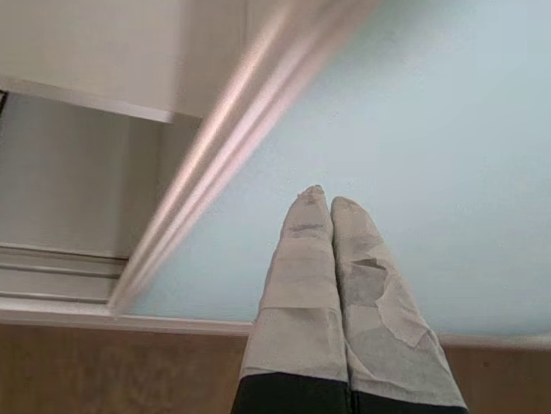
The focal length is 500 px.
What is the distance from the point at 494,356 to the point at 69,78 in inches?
44.22

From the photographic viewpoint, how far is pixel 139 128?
896 mm

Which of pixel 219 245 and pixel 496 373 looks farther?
pixel 496 373

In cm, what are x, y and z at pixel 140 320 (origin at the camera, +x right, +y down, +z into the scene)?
(-22.1, 18.5, 81.4)

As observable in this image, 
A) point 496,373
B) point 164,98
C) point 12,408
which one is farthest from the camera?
point 496,373

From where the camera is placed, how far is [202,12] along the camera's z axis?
441 mm

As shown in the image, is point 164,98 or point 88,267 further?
point 88,267

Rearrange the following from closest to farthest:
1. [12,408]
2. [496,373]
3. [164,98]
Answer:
[164,98]
[12,408]
[496,373]

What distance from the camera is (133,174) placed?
871 mm

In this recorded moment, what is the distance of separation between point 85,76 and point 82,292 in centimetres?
49.2

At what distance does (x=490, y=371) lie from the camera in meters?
1.163

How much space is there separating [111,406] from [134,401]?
0.037 metres

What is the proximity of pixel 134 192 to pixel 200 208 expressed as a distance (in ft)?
1.768

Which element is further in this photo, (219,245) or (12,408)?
(12,408)

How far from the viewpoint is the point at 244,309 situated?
2.502 feet

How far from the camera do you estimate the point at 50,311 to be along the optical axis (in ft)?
2.497

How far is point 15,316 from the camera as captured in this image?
30.21 inches

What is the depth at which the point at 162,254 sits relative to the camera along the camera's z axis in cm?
47.3

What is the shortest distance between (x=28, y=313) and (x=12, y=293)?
1.53 inches

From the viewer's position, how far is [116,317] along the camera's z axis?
2.598 feet

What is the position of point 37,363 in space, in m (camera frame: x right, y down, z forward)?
(-0.380, 0.250, 0.789)

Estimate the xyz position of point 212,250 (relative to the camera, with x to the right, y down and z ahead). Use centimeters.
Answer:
(-5.7, 4.0, 45.8)

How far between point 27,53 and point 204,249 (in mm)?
208
